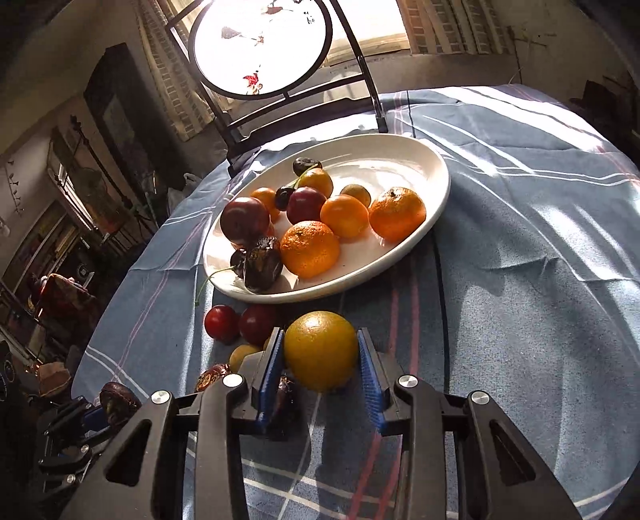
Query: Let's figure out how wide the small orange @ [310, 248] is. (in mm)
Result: Something like 42 mm.
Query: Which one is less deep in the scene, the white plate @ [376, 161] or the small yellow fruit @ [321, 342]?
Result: That would be the small yellow fruit.
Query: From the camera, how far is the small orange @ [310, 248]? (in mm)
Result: It's roughly 173 mm from the lens.
